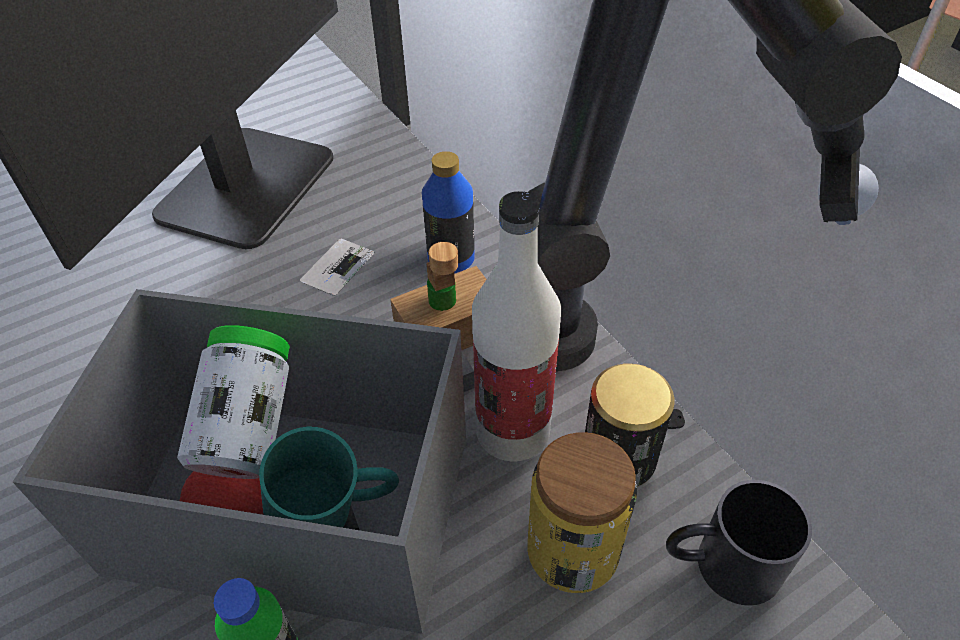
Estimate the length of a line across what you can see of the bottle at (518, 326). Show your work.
Physical size ≈ 7.2 cm
Endpoints: (472, 326), (559, 326)
Apparent size = 559 − 472 = 87 px
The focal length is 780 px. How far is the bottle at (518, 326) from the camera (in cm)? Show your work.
Depth = focal length × physical size ÷ apparent size = 780 × 7.2 ÷ 87 = 64.6 cm
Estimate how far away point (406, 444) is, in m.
0.791
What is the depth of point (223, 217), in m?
1.015
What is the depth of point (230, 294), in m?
0.938
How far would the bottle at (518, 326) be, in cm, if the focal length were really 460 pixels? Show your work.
Depth = focal length × physical size ÷ apparent size = 460 × 7.2 ÷ 87 = 38.1 cm
